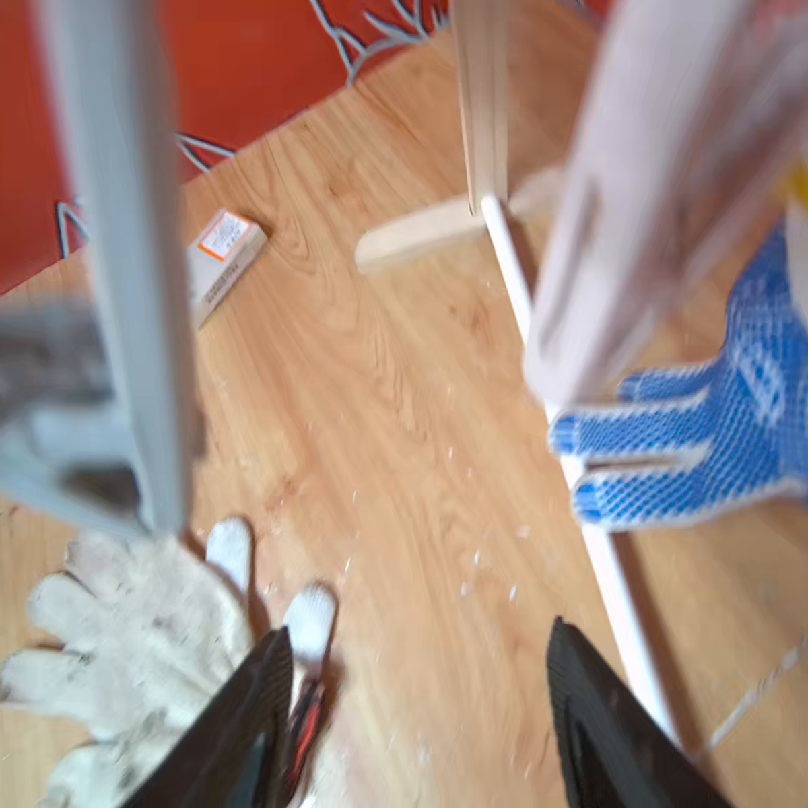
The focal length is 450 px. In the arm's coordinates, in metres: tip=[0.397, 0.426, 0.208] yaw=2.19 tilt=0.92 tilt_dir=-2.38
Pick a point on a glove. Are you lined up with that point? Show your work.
Glove: at (754, 425)
Going straight down, the gripper lands at: (478, 635)
Error right in the image ≈ 0.115 m
Error up in the image ≈ 0.069 m
Image right, in the arm's axes = (cos(yaw), sin(yaw)) = (cos(2.19), sin(2.19)) = (-0.580, 0.814)
Image up, in the arm's axes = (-sin(yaw), cos(yaw)) = (-0.814, -0.580)
Move = error right · image right + error up · image up = 0.115 · (-0.580, 0.814) + 0.069 · (-0.814, -0.580) = (-0.123, 0.054) m
New position = tip + move = (0.397, 0.426) + (-0.123, 0.054) = (0.274, 0.480) m
Length of the move = √((-0.123)² + 0.054²) = 0.134 m
Lined up (within 0.02 m)? 0.134 ≥ 0.02, so no
